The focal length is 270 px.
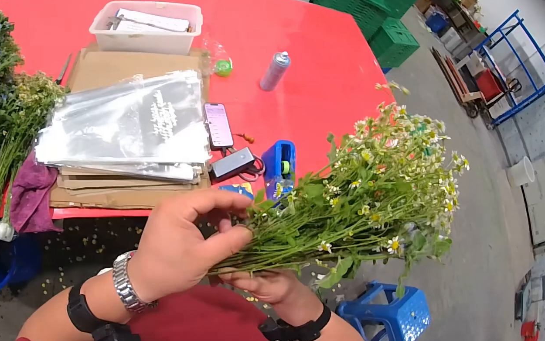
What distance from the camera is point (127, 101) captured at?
0.659 m

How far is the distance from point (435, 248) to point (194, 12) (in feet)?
3.691

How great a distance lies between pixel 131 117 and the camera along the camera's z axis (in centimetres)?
67.1

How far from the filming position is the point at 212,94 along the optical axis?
38.82 inches

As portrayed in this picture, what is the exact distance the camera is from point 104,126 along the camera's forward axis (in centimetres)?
61.4

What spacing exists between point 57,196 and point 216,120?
1.840ft

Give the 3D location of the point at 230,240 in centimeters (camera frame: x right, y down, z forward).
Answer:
(-3.8, 6.4, 24.0)

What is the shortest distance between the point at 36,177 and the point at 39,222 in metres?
0.132

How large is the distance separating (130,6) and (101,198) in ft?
2.554

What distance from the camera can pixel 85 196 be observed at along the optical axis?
0.609 m

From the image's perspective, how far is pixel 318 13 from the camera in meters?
1.498

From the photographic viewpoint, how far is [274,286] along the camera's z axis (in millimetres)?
310

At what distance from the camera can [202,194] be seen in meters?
0.251

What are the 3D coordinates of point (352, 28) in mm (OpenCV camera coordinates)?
(543, -921, 1531)

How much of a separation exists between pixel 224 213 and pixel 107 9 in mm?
974

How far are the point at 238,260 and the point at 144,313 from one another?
0.550 ft

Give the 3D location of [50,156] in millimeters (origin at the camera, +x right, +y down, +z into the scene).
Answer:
(-607, -35, 554)

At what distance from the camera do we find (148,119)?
2.254 ft
